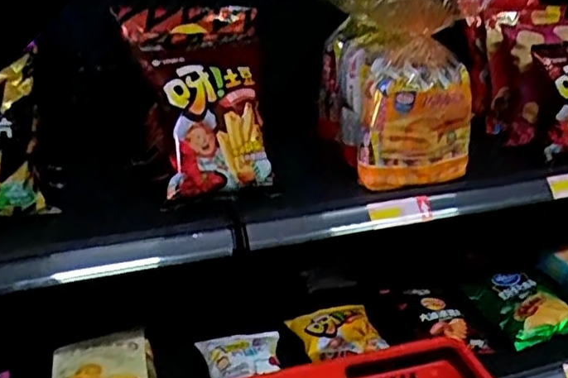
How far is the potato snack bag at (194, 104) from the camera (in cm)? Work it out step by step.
Opposite edges: (181, 7), (215, 194)
True span ≈ 27.1 cm
Apparent span = √((215 - 181)² + (194 - 7)²) = 190 px
Focal length ≈ 640 px
Distance = focal length × true span / apparent span = 640 × 27.1 / 190 = 91.3 cm
